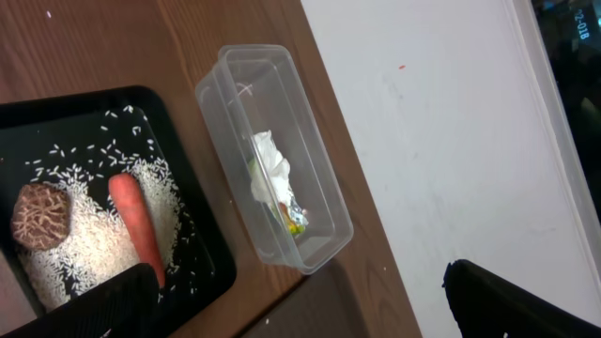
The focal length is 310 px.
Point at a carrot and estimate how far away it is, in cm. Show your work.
Pixel: (124, 188)
Edges: (117, 175), (165, 279)
Apparent size = sqrt((165 - 117)**2 + (279 - 175)**2) = 115 px
True size ~ 13.4 cm
Distance = focal length * true size / apparent size = 310 * 13.4 / 115 = 36.1 cm
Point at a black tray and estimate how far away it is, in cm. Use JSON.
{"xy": [44, 122], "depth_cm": 31.8}
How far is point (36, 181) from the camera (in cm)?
30.4
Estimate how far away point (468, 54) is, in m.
0.524
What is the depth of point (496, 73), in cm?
50.7
